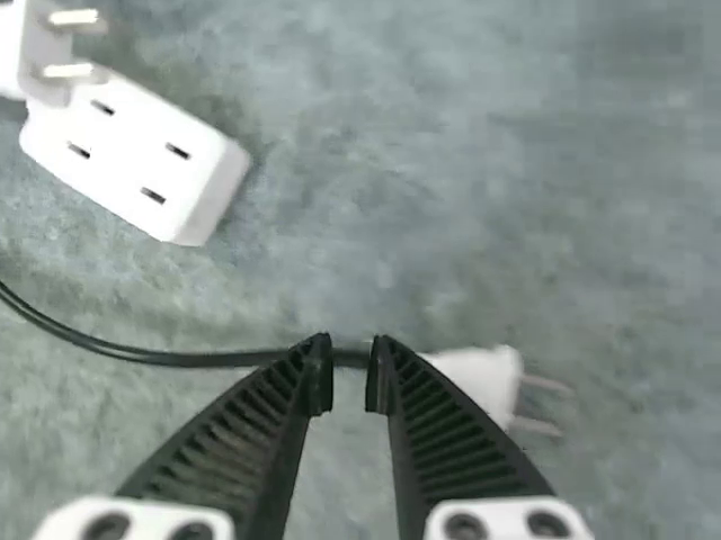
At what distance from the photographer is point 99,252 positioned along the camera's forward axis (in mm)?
144

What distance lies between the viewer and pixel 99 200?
0.404 ft

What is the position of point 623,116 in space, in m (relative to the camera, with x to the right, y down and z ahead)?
(0.074, -0.045, 0.149)

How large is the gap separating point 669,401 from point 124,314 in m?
0.164

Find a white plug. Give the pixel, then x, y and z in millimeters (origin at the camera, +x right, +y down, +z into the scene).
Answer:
[486, 380], at (31, 30, 138)

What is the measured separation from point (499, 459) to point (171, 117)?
105 mm

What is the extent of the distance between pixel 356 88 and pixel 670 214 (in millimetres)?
100

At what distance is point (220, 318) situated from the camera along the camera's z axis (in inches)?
5.79

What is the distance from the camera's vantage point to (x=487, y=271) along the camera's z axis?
150 mm

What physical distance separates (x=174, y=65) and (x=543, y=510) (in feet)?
0.460

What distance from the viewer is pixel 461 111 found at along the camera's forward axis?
0.483 ft

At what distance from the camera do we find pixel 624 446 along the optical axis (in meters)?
0.155

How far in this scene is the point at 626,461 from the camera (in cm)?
15.6

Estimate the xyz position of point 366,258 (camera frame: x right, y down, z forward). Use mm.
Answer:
(-2, -4, 148)

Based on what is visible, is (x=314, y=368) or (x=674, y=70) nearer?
(x=314, y=368)

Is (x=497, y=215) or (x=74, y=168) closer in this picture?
(x=74, y=168)

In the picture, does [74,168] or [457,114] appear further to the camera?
[457,114]

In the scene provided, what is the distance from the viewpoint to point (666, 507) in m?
0.157
